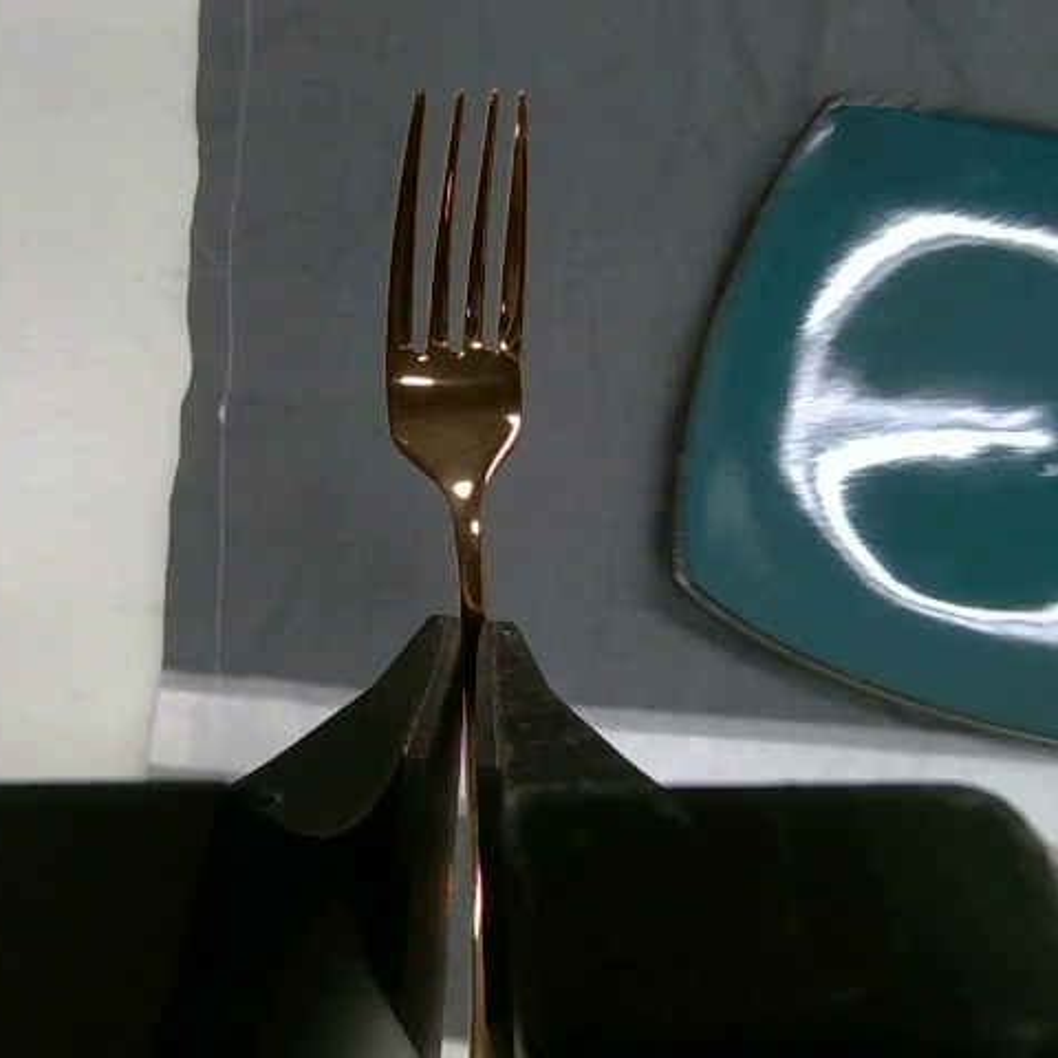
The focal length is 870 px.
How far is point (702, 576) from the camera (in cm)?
25.6
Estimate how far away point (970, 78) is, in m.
0.270
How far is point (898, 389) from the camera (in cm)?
26.0
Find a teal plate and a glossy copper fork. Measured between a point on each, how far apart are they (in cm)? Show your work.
Teal plate: at (940, 497), depth ~ 25.8 cm
Glossy copper fork: at (455, 391), depth ~ 14.4 cm
Difference in the image plane ~ 14.0 cm
Depth difference = 25.8 - 14.4 = 11.4 cm
Straight-line distance = sqrt(difference in the image plane**2 + depth difference**2) = sqrt(14.0**2 + 11.4**2) = 18.1 cm
